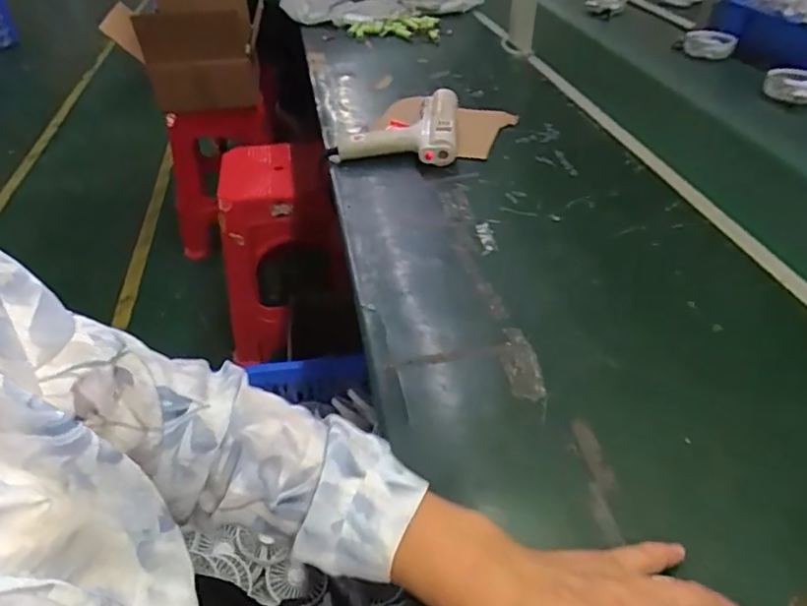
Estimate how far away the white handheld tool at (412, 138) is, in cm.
78.8
